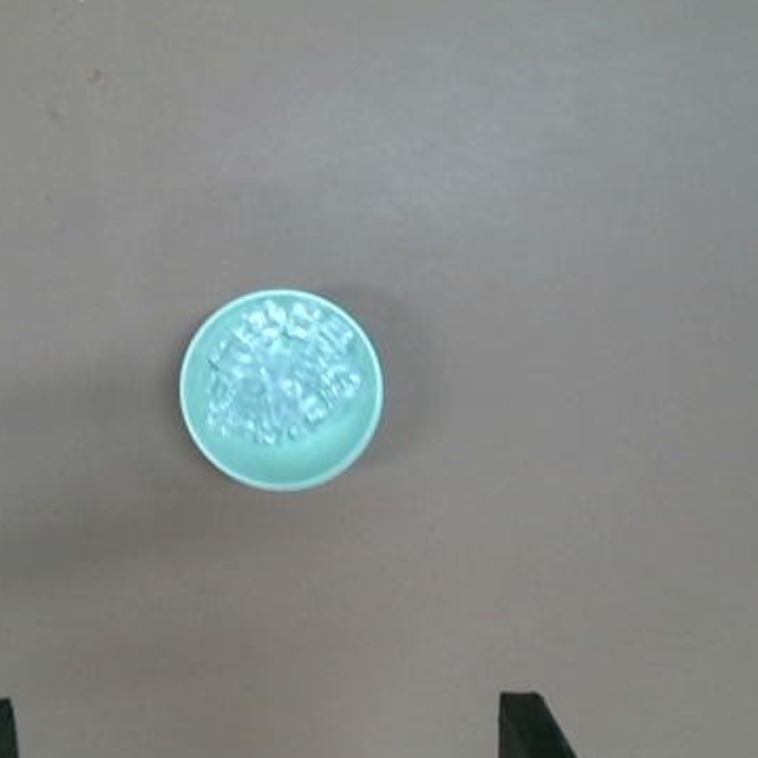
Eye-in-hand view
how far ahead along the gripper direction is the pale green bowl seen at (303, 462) 40.8 centimetres
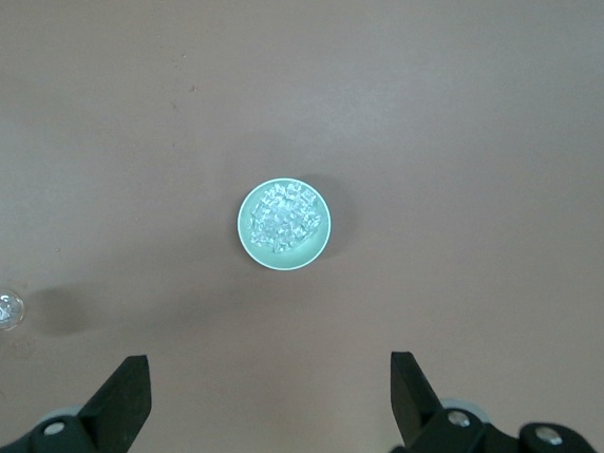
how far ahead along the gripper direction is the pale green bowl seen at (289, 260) 44.3 centimetres
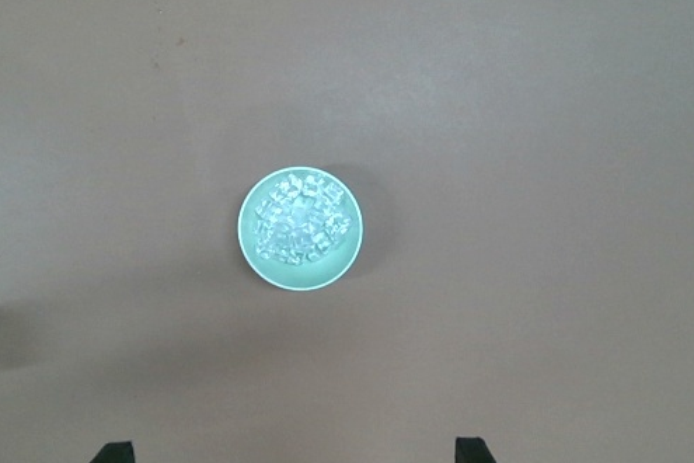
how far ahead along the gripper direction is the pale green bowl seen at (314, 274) 44.7 centimetres
